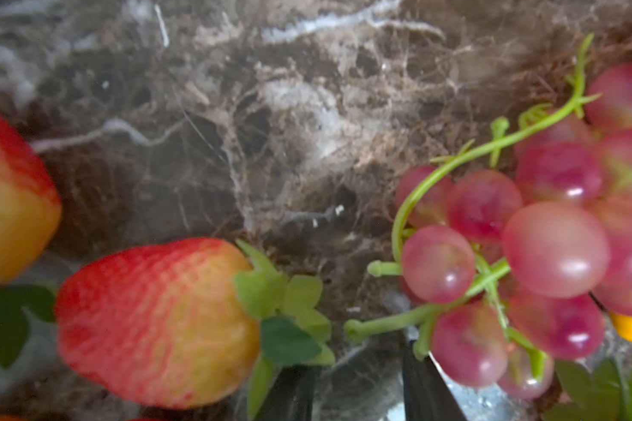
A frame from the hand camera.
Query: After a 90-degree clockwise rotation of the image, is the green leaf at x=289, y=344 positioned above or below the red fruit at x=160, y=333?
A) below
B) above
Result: A)
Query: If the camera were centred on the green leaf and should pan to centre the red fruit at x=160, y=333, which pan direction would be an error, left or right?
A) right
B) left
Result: A)
